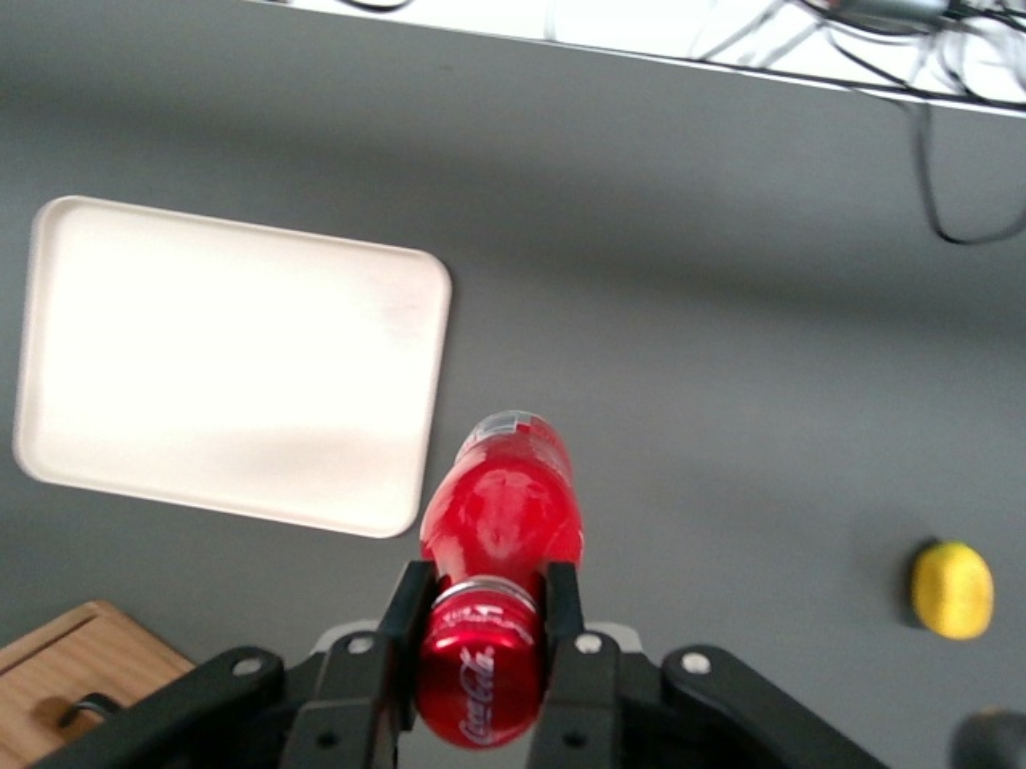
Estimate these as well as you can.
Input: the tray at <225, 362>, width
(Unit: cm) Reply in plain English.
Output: From the image, the width of the tray at <225, 362> is estimated at 26.9 centimeters.
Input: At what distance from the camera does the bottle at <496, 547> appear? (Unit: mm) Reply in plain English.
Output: The depth of the bottle at <496, 547> is 150 millimeters.
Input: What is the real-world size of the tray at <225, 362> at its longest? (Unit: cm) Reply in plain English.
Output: Based on the photo, the length of the tray at <225, 362> is estimated at 38.7 centimeters.
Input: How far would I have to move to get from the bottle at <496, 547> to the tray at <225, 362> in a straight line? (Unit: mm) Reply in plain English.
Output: Going straight from the bottle at <496, 547> to the tray at <225, 362> covers 500 millimeters.
